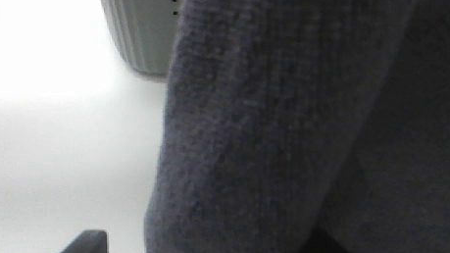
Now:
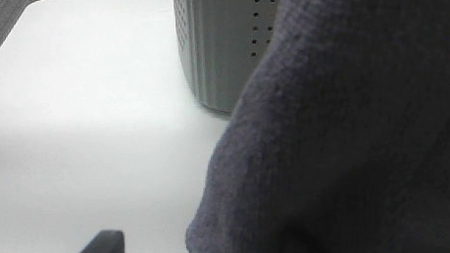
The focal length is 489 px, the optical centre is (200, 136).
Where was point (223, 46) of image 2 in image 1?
[143, 7]
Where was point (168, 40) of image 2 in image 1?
[93, 4]
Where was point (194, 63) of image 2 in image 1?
[118, 27]
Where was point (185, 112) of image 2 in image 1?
[116, 77]
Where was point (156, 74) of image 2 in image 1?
[83, 40]
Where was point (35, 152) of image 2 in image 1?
out of view
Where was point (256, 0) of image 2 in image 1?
out of view
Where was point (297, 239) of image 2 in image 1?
on the gripper
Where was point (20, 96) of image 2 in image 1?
out of view
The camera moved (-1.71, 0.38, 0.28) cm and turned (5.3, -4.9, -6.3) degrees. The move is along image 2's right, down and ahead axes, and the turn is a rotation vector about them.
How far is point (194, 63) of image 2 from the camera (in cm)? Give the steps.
Match in image 1: (118, 27)
Lens distortion: small
Corrected for the turn = (118, 27) rotated by (-5.3, 4.9, 6.3) degrees = (171, 69)
Disparity in x = 171 - 194 = -23 px
Pixels from centre = 171 - 200 = -29 px
Depth = (focal length * move right - pixels from centre * move ahead) / disparity = (489 * (-1.71) - (-29) * 0.28) / (-23) = (-836.19 - (-8.12)) / (-23) = -828.07 / (-23) = 36.0 cm
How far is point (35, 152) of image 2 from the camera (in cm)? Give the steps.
Match in image 1: out of view, so can't triangulate
Depth by eye ≈ 35.9 cm
